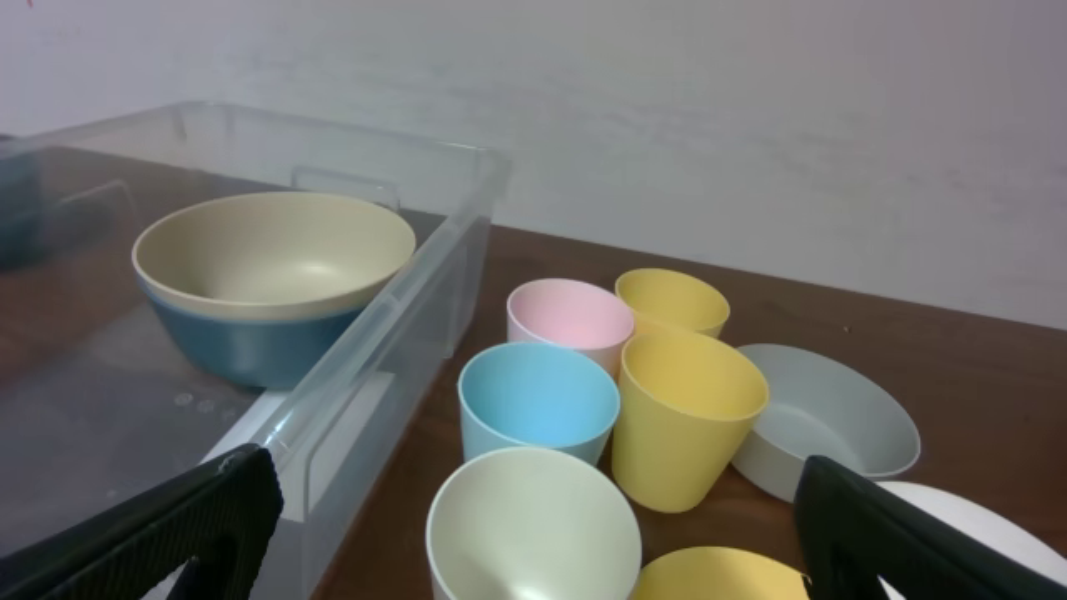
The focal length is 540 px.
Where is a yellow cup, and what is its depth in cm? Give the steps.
Position in the image: (691, 382)
Endpoints: (678, 510), (700, 335)
Span in pixels = √((700 - 678)² + (510 - 335)²) = 176 px
True span ≈ 9.9 cm
Depth = focal length · true span / span in pixels = 540 · 9.9 / 176 = 30.4 cm
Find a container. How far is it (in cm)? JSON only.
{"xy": [117, 415], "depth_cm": 31.3}
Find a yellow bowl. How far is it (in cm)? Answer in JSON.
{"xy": [702, 574], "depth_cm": 23.0}
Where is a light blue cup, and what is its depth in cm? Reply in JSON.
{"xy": [539, 394], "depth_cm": 29.6}
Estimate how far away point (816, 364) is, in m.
0.381
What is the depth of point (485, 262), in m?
0.551
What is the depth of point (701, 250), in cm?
60.1
